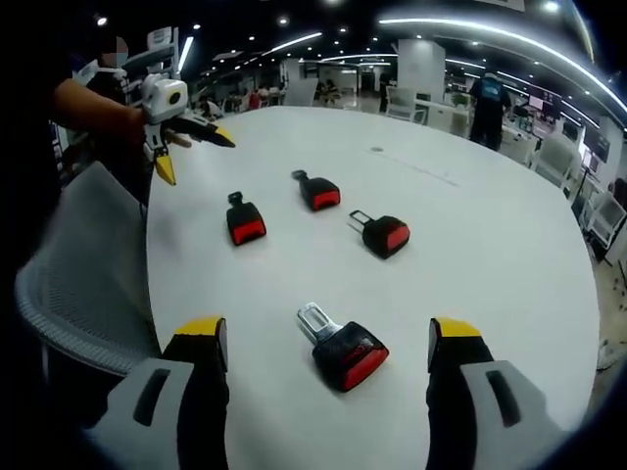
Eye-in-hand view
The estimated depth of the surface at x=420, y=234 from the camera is two hundred seventy-four millimetres.
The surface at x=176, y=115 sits two hundred forty-five millimetres from the camera.
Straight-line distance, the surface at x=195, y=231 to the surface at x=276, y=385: two hundred seventy-eight millimetres.
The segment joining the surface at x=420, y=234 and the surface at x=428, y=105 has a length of three thousand one hundred eleven millimetres.
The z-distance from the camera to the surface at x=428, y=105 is two thousand three hundred nine millimetres.
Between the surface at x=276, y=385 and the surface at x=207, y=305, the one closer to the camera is the surface at x=276, y=385.
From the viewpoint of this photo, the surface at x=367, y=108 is four thousand two hundred thirty-three millimetres away.
